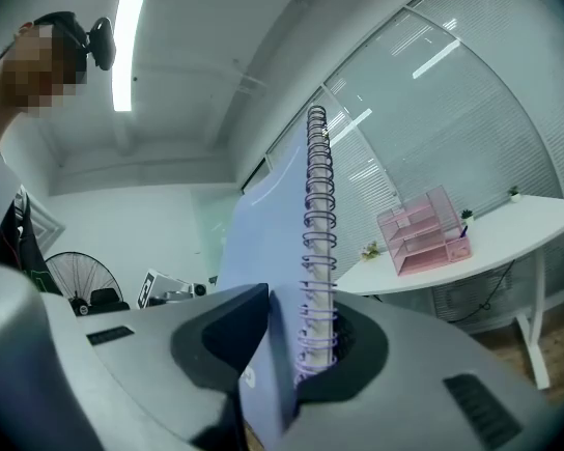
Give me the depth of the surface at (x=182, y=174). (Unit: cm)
About 224.7 cm.
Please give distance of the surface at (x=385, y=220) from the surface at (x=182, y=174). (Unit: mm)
I'd say 2766 mm.
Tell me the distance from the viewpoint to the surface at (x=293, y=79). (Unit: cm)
Looks like 134.4 cm.
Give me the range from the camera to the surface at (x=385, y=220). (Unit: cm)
The camera is 68.8 cm from the surface at (x=385, y=220).
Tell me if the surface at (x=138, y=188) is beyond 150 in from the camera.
no
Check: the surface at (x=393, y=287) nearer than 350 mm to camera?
no
